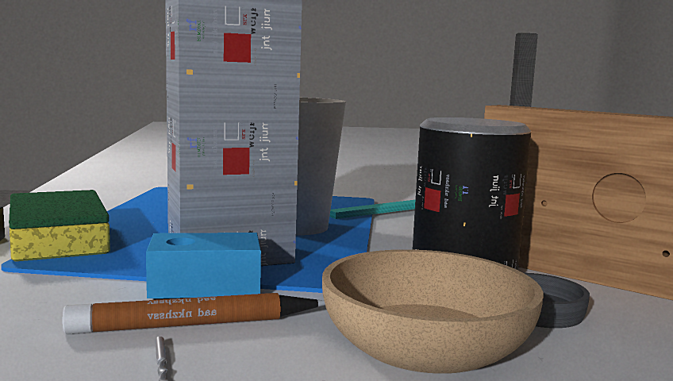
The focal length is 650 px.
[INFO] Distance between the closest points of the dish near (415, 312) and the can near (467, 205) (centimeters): 2.8 centimetres
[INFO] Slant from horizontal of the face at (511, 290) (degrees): 77 degrees
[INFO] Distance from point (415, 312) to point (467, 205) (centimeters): 8.2 centimetres
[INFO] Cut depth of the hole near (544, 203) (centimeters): 0.3 centimetres
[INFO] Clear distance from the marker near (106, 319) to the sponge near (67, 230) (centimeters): 12.2 centimetres
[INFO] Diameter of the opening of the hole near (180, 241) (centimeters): 1.8 centimetres
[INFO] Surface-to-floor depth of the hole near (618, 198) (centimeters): 0.4 centimetres
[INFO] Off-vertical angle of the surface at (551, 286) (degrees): 4 degrees
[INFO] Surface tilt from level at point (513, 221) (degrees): 90 degrees
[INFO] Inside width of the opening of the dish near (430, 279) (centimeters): 10.6 centimetres
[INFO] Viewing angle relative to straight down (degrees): 79 degrees
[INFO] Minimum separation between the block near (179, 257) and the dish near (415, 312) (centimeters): 5.2 centimetres
